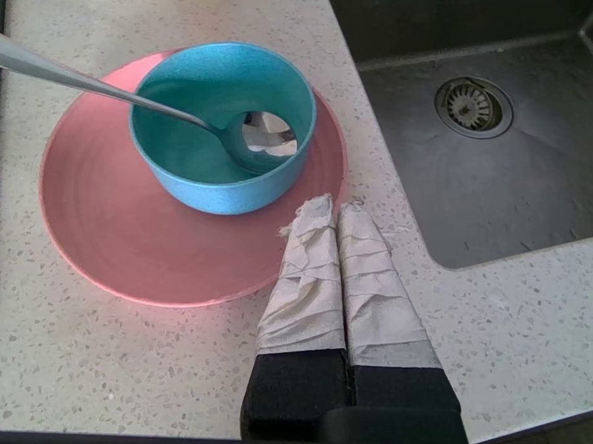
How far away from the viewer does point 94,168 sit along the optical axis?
0.281m

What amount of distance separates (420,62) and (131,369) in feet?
2.069

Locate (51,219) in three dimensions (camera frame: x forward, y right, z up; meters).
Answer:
(0.248, -0.149, 0.001)

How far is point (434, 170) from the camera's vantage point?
58.5 cm

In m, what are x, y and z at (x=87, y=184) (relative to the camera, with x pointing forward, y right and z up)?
(0.275, -0.140, 0.026)

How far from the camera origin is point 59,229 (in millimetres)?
249

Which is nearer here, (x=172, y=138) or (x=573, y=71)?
(x=172, y=138)

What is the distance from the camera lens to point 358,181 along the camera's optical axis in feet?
1.021

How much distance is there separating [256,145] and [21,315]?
0.601 ft

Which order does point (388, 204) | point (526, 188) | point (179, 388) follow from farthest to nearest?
1. point (526, 188)
2. point (388, 204)
3. point (179, 388)

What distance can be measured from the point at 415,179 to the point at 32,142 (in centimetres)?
44.9

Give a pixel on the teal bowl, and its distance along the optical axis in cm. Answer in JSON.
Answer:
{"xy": [218, 187], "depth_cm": 24.0}

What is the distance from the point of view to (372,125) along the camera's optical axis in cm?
33.3

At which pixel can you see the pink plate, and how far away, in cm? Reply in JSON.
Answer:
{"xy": [103, 238], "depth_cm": 26.2}

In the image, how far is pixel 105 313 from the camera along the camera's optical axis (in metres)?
0.257

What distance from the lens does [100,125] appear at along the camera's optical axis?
292 millimetres

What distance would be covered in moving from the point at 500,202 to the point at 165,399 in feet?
1.632

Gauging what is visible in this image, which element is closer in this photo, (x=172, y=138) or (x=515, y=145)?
(x=172, y=138)

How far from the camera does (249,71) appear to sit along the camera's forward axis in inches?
11.56

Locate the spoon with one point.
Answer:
[72,74]
